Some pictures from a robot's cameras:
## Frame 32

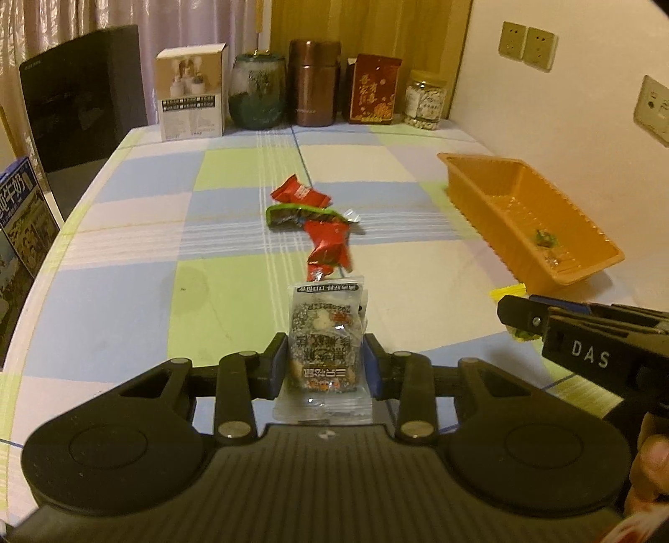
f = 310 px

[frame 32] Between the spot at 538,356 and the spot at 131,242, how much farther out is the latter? 0.077 metres
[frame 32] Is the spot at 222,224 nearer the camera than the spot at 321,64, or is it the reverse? The spot at 222,224
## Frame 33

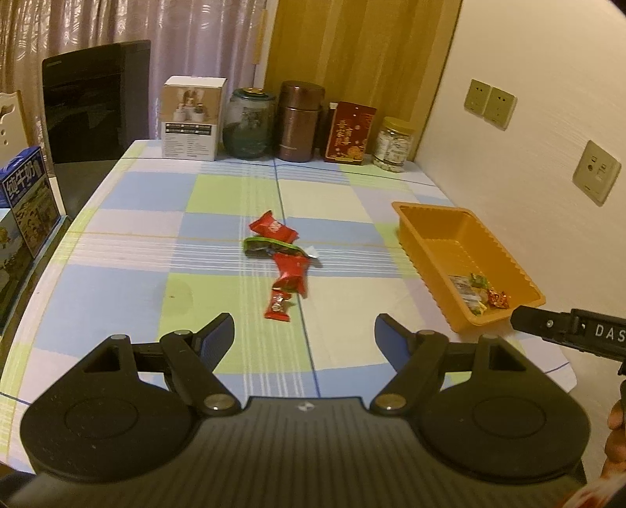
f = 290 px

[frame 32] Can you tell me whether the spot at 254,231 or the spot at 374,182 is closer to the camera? The spot at 254,231
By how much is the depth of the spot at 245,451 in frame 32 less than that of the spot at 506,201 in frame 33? 0.480 metres
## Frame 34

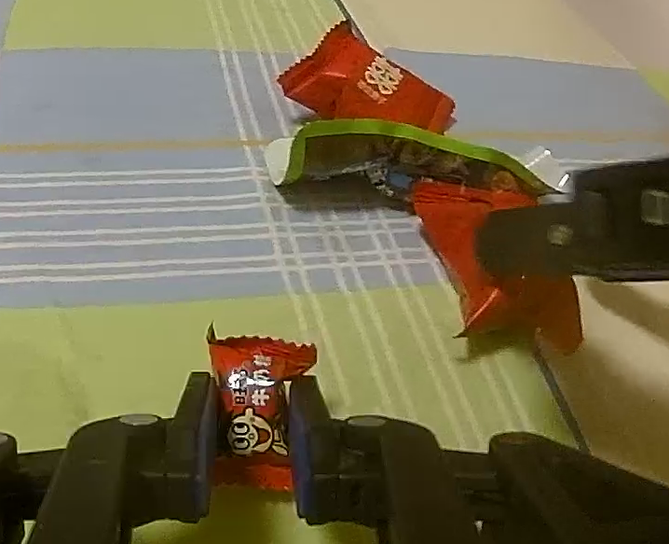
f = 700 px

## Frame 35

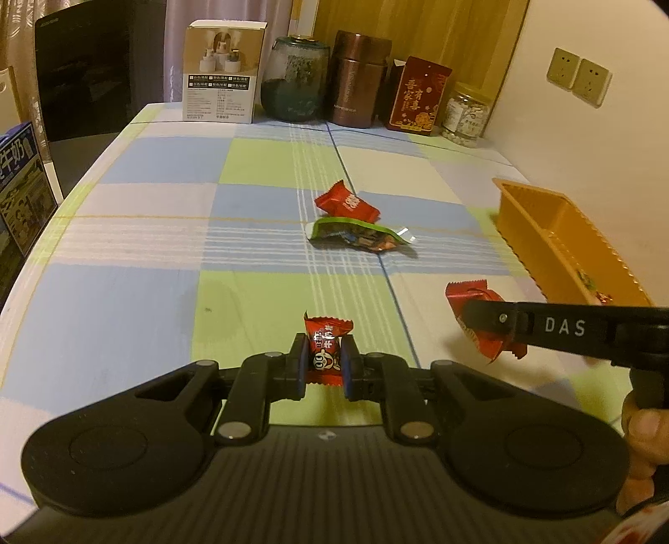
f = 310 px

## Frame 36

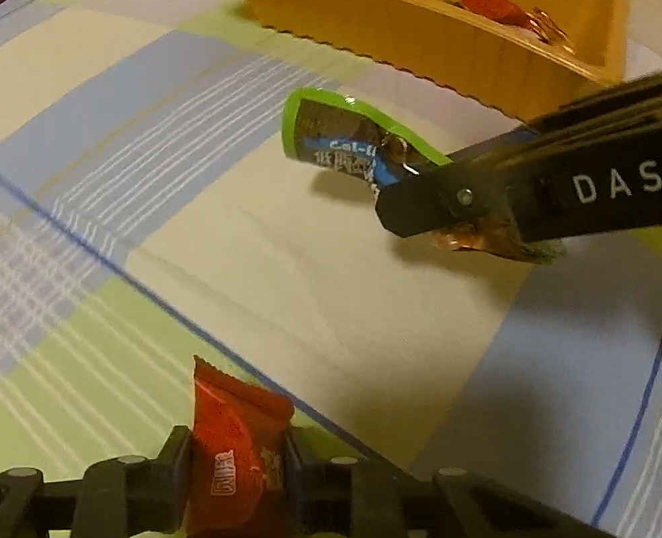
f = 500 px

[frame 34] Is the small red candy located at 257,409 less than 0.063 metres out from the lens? Nope
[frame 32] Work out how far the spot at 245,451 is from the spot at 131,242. 0.366 metres
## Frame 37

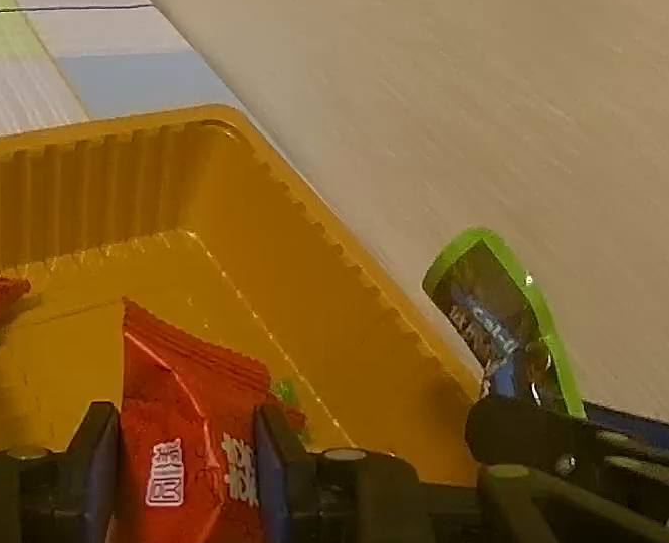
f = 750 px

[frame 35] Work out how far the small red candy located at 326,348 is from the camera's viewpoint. 0.144 metres
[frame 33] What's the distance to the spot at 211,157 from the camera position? 0.638 metres
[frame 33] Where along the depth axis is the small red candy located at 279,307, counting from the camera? 0.353 metres
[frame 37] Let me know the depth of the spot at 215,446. 0.131 metres
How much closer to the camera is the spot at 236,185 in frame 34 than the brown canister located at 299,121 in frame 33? 0.409 metres
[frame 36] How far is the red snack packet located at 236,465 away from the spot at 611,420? 0.150 metres
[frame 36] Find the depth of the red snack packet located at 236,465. 0.124 metres
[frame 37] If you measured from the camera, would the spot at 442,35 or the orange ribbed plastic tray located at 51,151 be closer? The orange ribbed plastic tray located at 51,151
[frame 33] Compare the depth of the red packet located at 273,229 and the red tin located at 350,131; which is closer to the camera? The red packet
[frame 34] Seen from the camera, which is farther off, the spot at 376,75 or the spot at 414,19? The spot at 414,19
